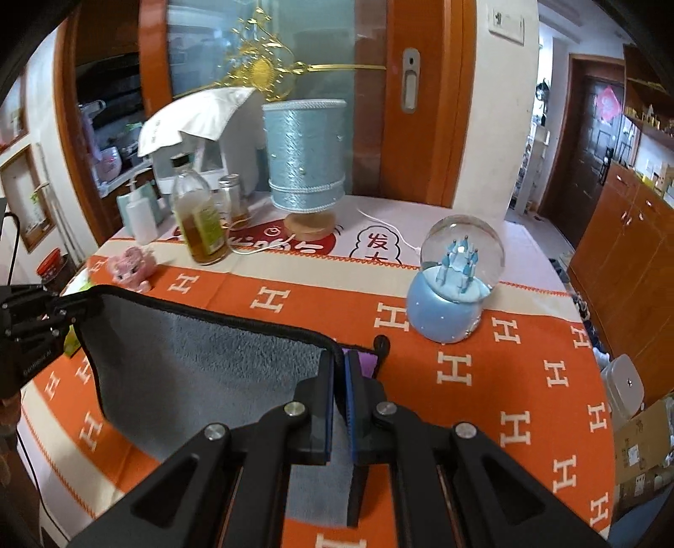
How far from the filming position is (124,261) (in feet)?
1.070

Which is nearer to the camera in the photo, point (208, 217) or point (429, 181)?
point (208, 217)

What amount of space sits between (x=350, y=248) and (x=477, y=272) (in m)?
0.244

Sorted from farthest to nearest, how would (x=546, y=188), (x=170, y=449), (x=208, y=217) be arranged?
(x=546, y=188), (x=208, y=217), (x=170, y=449)

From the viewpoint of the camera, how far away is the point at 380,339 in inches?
12.09

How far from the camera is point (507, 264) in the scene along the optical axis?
1.385 ft

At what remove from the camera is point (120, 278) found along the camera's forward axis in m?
0.333

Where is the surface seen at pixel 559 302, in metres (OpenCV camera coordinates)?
(0.409, 0.022, 0.345)

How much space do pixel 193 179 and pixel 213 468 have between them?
40.2 cm

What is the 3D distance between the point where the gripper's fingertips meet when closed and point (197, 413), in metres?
0.136

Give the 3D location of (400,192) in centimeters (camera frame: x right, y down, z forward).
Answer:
(15.7, -24.5, 60.3)

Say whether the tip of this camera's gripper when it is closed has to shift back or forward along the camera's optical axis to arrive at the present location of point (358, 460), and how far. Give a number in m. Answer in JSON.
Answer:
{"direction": "back", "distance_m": 0.064}

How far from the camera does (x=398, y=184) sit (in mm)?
590

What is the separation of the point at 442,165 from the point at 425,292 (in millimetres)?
401

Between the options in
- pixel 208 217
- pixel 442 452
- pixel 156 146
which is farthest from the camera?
pixel 156 146

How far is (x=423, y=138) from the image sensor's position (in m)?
0.491

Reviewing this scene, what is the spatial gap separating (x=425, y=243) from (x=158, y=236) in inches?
23.04

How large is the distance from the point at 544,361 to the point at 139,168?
77.49 inches

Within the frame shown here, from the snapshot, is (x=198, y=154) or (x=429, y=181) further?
(x=429, y=181)

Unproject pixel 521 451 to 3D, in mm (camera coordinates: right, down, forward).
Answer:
(206, 181, 191)

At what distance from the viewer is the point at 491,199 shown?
54.0cm

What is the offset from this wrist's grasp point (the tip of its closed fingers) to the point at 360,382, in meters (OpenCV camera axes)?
(0.007, -0.002, -0.035)

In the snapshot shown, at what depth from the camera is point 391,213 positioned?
0.546 metres

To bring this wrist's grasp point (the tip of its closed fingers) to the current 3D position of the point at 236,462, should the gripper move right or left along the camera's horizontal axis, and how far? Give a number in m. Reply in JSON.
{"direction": "left", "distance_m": 0.032}

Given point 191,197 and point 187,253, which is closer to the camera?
point 191,197

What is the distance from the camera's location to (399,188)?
1.960 ft

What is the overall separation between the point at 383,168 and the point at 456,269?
42.0 cm
